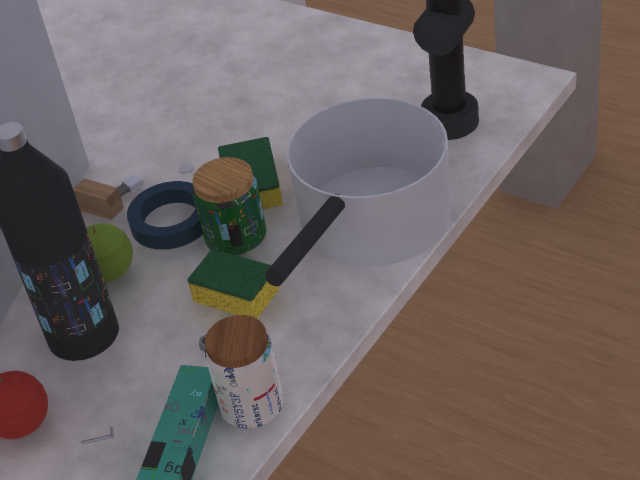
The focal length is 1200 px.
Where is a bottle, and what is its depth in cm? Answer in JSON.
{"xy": [53, 250], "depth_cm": 132.1}
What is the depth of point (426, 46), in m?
1.57
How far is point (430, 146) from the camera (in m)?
1.56
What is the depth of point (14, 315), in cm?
150.8
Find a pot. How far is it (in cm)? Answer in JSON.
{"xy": [367, 166], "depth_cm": 163.0}
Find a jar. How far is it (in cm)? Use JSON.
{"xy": [229, 205], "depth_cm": 148.0}
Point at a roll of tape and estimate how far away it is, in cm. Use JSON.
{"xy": [157, 200], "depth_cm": 162.4}
